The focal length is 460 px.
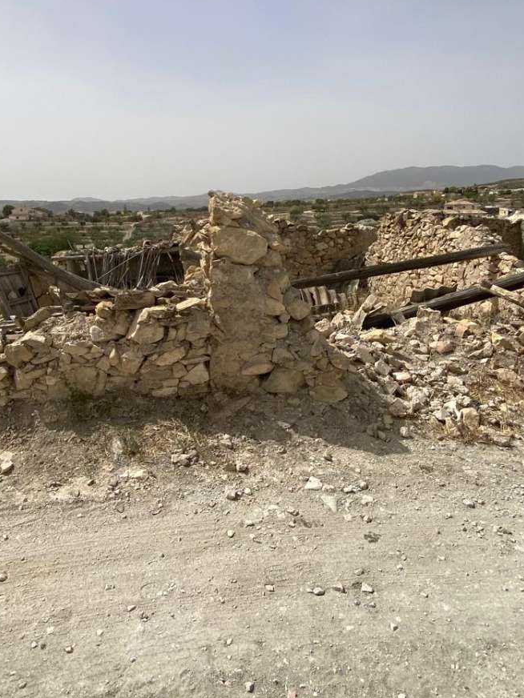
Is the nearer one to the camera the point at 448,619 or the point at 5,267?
the point at 448,619

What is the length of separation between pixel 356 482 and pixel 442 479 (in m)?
0.82

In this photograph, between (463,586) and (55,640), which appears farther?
(463,586)

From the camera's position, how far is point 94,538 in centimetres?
384

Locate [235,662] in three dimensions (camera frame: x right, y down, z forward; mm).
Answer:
(-203, 1897, 3036)

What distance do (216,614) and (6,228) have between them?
28.9ft

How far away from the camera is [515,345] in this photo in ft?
23.0

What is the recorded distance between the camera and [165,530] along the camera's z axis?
13.0 ft

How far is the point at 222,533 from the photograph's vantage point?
399 centimetres

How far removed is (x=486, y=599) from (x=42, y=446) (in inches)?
158

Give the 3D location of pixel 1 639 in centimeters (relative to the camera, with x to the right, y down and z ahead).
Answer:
(-173, 190, 301)

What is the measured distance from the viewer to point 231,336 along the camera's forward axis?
17.8 ft

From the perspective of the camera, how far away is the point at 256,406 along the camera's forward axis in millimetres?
5505

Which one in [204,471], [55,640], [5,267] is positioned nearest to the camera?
[55,640]

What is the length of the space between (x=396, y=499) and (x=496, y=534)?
77 centimetres

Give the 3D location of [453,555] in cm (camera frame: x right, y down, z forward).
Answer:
(143, 157, 403)

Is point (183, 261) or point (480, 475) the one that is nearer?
point (480, 475)

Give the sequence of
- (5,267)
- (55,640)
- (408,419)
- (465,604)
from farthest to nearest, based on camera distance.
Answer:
(5,267), (408,419), (465,604), (55,640)

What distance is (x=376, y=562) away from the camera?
387 centimetres

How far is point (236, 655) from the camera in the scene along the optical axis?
308cm

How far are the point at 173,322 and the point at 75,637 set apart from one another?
3054 millimetres

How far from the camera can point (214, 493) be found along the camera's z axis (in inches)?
174

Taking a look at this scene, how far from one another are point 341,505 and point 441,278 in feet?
23.4
